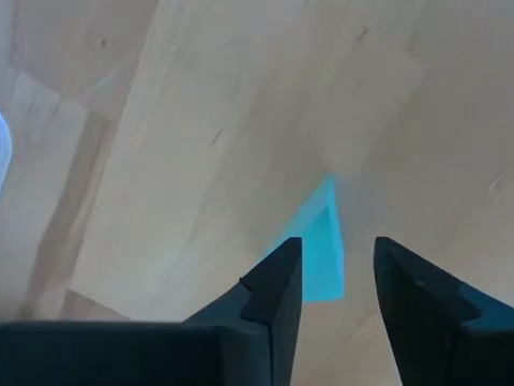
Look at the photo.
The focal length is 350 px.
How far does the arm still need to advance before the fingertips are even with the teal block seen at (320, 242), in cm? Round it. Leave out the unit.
5
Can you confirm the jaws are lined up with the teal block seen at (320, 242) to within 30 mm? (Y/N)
Y.
